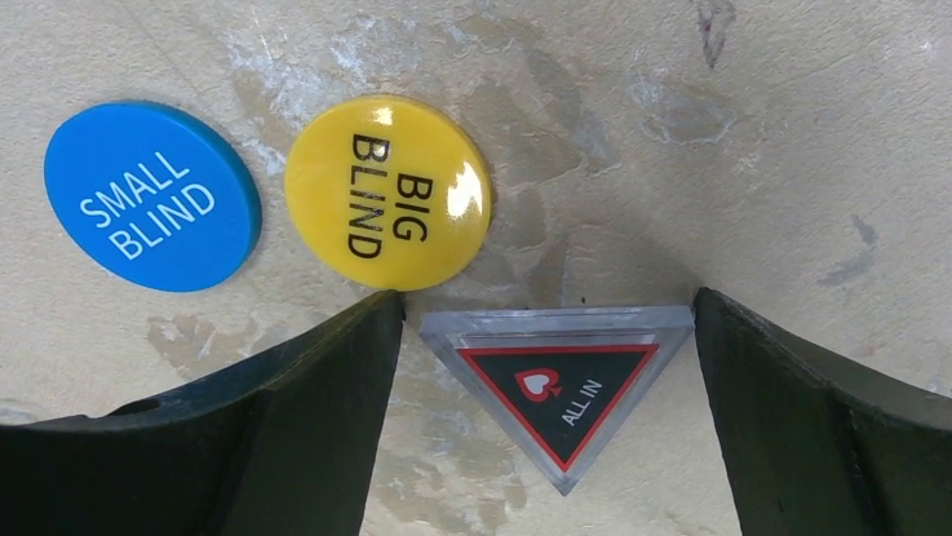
(1) what's the forward distance to the blue token at <151, 187> from the fingertips along the gripper's axis
Answer in millimeters.
Solution: Approx. 18 mm
(2) Estimate depth: the triangular token at <558, 367>. Answer in millimeters.
Solution: Approx. 150 mm
(3) To grab the blue token at <151, 187>, do I steer left or right?
Solution: Left
(4) gripper has to go left to reach the yellow token at <386, 173>? Yes or no?
Solution: Yes
